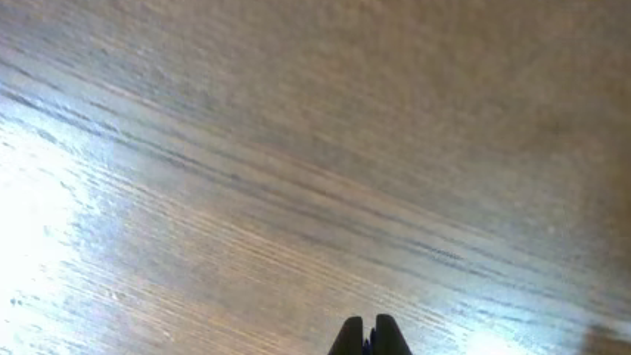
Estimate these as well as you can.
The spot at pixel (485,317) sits 19.9 centimeters from the camera.
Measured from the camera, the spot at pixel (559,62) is 15.9 centimeters away.
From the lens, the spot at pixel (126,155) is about 20.1 centimeters away.
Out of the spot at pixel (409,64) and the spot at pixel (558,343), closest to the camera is the spot at pixel (409,64).
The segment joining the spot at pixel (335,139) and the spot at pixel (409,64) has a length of 3.9 centimeters.
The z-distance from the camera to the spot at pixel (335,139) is 18.3 centimeters.
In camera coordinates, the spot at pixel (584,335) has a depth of 19.3 centimeters.
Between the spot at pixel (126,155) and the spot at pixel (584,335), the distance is 20.6 centimeters.
